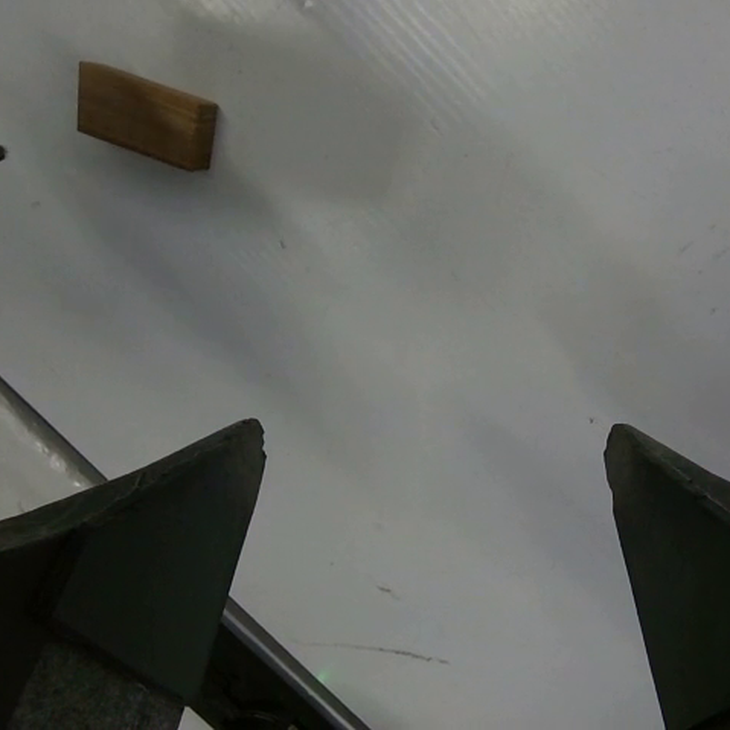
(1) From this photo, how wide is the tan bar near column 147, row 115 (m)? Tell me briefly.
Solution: For the tan bar near column 147, row 115, the width is 0.031 m.
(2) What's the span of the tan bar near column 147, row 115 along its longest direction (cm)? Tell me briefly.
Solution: In real life, the tan bar near column 147, row 115 is about 6.2 cm long.
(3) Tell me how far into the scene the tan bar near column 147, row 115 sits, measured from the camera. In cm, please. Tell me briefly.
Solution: The tan bar near column 147, row 115 appears at a camera distance of 25.7 cm.
